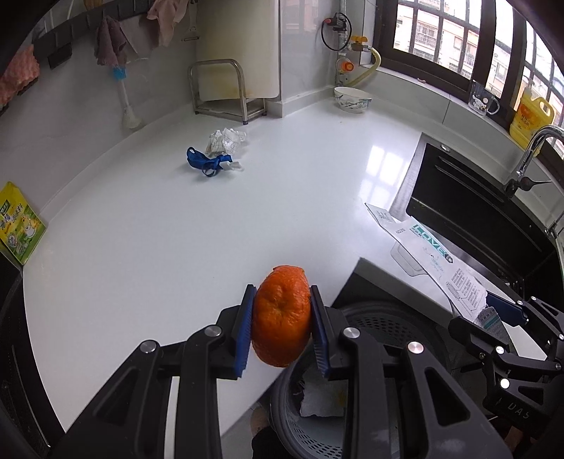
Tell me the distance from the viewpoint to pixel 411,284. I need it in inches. Maybe 8.8 inches.
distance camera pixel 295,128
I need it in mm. Estimated at 449 millimetres.
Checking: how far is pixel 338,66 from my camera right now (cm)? 49.9 centimetres, roughly.
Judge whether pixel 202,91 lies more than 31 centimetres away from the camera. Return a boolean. true
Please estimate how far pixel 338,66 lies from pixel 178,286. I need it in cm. About 71.0 centimetres, straight-line.
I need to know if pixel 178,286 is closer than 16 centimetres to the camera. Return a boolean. false
